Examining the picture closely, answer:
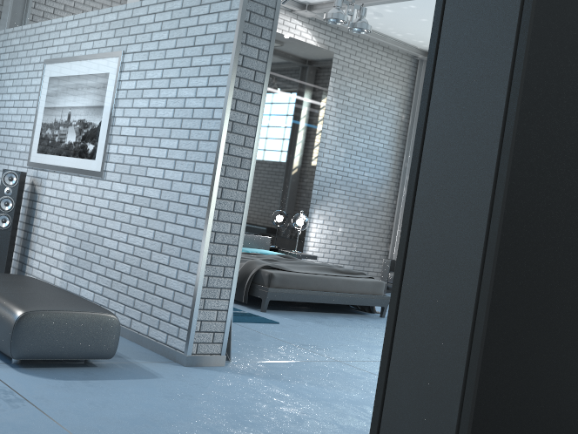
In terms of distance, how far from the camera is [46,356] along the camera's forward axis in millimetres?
4223

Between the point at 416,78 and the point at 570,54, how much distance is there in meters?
12.7

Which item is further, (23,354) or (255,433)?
(23,354)

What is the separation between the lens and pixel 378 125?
12.5m

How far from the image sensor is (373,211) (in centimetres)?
1262

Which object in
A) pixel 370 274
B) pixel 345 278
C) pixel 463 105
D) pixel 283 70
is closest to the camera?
pixel 463 105

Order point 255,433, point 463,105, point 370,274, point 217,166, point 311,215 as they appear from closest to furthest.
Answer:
point 463,105 → point 255,433 → point 217,166 → point 311,215 → point 370,274

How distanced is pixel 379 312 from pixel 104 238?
4624 millimetres

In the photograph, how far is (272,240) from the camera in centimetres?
1105

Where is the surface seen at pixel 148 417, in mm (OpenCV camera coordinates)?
(-673, 955, 3697)

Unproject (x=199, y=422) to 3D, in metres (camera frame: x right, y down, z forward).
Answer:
(-0.43, 0.99, 3.76)

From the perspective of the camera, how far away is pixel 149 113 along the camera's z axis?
5.58 m

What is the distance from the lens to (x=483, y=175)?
18.5 inches

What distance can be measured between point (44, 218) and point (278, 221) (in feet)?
15.9

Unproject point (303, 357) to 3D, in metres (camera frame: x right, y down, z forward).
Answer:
(0.10, 1.06, 5.88)

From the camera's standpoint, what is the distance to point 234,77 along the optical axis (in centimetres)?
490

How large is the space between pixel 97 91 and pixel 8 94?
78.0 inches

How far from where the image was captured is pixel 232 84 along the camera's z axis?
4.89 metres

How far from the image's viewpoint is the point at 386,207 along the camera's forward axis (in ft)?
42.1

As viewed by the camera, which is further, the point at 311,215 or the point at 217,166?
the point at 311,215

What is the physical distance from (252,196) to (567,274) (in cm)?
1024

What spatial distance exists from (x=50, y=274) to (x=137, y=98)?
5.92ft

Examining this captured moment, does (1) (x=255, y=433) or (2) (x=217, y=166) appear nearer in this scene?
(1) (x=255, y=433)
